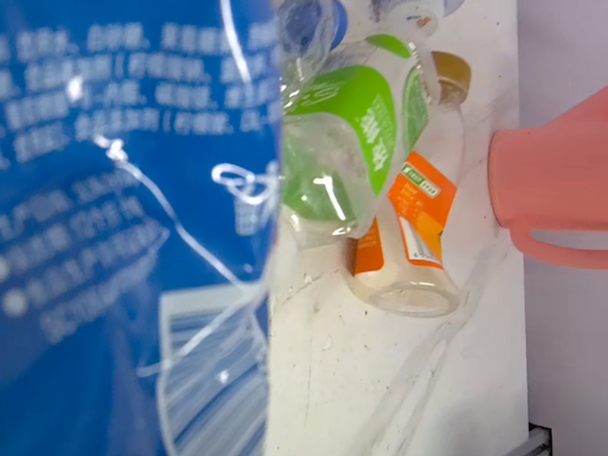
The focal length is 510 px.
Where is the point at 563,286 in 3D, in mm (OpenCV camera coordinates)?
(276, 54, 722)

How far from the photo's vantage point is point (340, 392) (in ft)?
1.10

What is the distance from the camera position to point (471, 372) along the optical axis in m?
0.52

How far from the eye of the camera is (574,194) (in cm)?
54.3

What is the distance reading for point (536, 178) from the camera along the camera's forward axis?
1.826 feet

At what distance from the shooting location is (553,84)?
730mm

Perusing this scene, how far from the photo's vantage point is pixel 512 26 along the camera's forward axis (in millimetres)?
665

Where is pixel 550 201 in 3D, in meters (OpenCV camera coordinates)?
(0.207, -0.029, 0.556)

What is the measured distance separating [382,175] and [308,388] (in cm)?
12.2

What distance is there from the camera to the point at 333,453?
1.076 ft

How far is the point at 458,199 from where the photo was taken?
50.6cm

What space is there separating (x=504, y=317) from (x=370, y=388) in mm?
280

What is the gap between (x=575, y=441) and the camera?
0.72 metres

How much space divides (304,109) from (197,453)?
0.543 feet

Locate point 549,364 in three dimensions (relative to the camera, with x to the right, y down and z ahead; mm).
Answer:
(259, 137, 730)

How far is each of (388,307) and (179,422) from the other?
0.26 metres

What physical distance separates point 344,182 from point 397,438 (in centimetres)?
22.9

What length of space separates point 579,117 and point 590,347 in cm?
25.5
